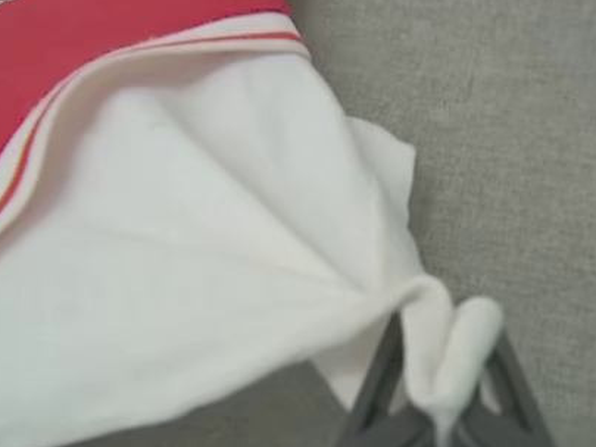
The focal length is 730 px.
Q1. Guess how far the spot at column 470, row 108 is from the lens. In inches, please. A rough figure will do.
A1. 8 inches from the camera.

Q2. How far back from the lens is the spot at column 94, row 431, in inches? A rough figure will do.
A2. It's 6 inches away.

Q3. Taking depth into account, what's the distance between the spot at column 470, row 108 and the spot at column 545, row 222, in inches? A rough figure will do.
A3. Somewhere around 2 inches.

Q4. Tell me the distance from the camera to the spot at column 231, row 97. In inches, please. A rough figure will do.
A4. About 8 inches.

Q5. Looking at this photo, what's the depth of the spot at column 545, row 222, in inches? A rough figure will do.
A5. Looks like 7 inches.

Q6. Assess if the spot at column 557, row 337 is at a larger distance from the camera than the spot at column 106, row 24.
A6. nope

